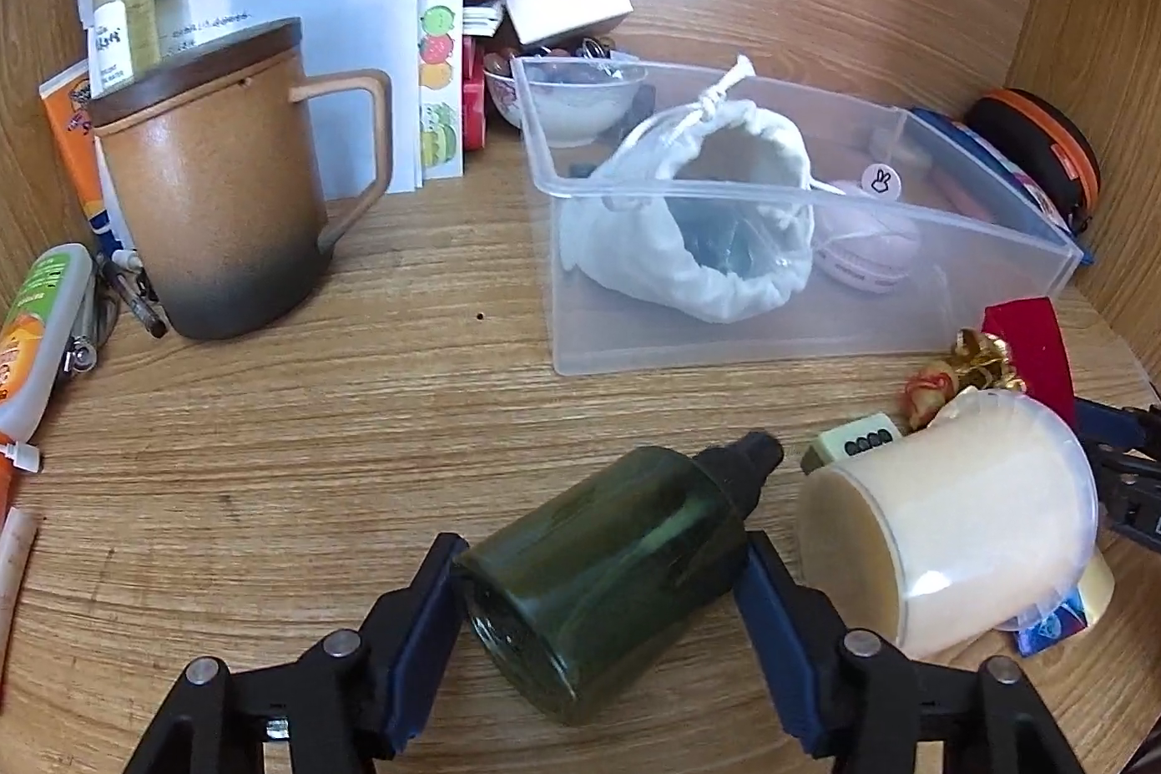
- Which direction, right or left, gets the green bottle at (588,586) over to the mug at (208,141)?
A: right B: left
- B: left
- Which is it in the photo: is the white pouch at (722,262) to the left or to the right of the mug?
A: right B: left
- A: right
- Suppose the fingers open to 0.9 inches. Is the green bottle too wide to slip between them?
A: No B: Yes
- B: Yes
